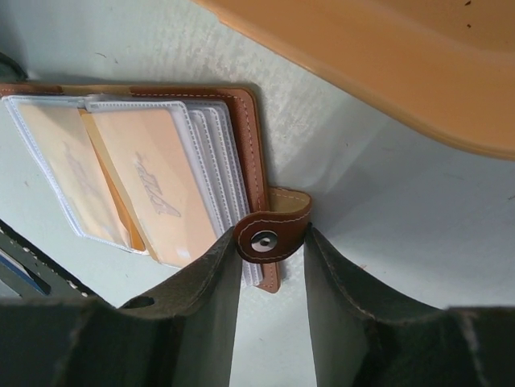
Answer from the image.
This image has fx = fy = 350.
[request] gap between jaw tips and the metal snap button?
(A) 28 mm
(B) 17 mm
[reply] B
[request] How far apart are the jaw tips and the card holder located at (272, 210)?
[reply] 13 mm.
